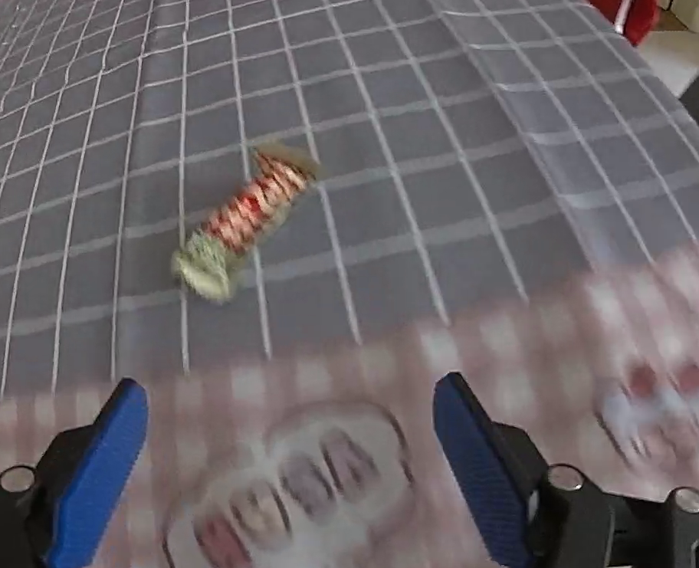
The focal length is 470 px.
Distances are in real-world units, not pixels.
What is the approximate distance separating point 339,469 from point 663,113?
250 millimetres

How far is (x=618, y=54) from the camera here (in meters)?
0.237

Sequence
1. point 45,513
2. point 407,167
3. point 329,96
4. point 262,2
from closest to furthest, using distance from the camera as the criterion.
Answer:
point 45,513 < point 407,167 < point 329,96 < point 262,2

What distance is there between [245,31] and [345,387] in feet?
0.790

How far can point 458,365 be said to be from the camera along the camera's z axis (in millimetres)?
168

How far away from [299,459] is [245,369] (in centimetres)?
4.0

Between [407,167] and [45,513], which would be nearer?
[45,513]

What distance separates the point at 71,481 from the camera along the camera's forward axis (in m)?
0.068

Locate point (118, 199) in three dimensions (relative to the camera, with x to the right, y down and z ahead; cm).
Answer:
(-11.8, -4.3, 22.0)

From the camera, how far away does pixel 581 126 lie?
0.698 feet

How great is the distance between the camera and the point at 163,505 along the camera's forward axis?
0.151 metres

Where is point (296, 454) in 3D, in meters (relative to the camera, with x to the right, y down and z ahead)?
(-0.018, 0.060, 0.158)

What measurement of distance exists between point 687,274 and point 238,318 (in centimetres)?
19.8

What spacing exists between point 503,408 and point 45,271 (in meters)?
0.220

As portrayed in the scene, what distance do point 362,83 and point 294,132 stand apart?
4.9cm

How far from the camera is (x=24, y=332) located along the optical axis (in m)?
0.189

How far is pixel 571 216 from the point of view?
19.0 centimetres

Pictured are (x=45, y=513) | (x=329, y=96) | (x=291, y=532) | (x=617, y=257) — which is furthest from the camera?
(x=329, y=96)

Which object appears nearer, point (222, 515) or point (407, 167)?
point (222, 515)

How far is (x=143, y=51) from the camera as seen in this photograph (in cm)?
28.2

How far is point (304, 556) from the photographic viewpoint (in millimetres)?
141

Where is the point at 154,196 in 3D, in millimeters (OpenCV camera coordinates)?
(-96, -43, 218)

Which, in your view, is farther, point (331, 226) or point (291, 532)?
point (331, 226)
